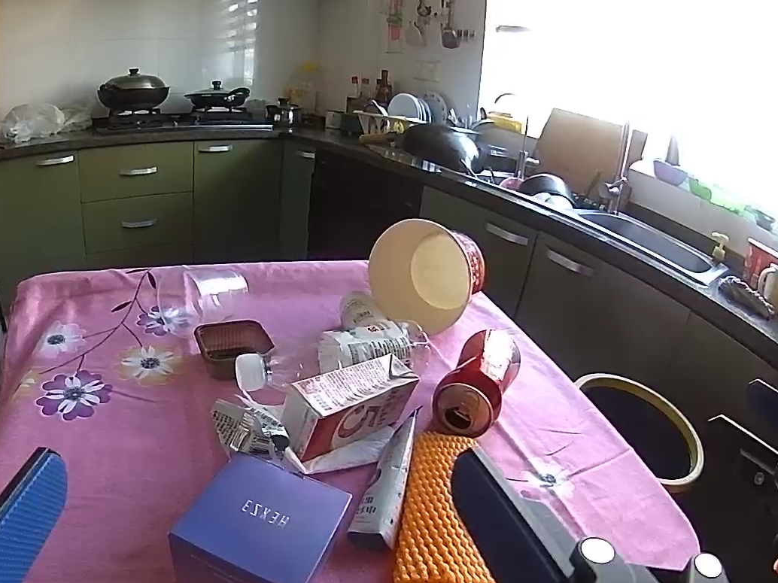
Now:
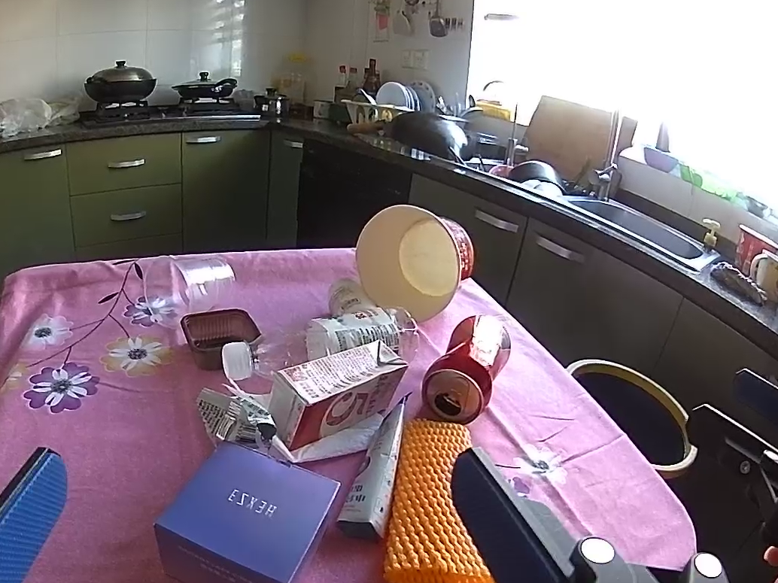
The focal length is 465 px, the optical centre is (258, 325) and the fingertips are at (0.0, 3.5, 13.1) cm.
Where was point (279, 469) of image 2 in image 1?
[291, 480]
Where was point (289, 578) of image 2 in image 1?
out of view
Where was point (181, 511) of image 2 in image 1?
[195, 520]
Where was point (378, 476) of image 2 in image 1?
[389, 488]
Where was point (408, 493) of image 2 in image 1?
[418, 506]
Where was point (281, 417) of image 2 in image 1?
[293, 429]
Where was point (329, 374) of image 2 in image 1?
[341, 387]
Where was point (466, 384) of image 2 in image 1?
[476, 397]
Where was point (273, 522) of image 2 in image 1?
[286, 533]
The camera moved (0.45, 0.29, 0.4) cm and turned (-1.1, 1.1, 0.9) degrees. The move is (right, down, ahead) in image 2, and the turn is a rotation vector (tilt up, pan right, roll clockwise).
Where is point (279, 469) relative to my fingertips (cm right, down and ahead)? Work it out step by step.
Match in image 1: (291, 480)
Lens distortion: small
Without the rotation = (291, 480) rotated by (1.1, -1.1, -0.9) degrees = (284, 469)
Disparity in x = 284 - 279 = 5 px, too small to triangulate
Depth ≈ 25.6 cm
Right of the camera ≈ 1.2 cm
Down from the camera ≈ 8.3 cm
Offset = (right, down, depth) - fingertips = (1.2, 8.3, 25.6) - (0.0, 3.5, 13.1) = (1.2, 4.8, 12.5) cm
Between the fingers? no
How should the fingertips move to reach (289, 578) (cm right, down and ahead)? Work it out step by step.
Match in image 1: out of view, so can't triangulate
Depth ≈ 19.5 cm
Right of the camera ≈ 1.5 cm
Down from the camera ≈ 11.9 cm
Offset = (right, down, depth) - fingertips = (1.5, 11.9, 19.5) - (0.0, 3.5, 13.1) = (1.5, 8.4, 6.4) cm
Between the fingers? no
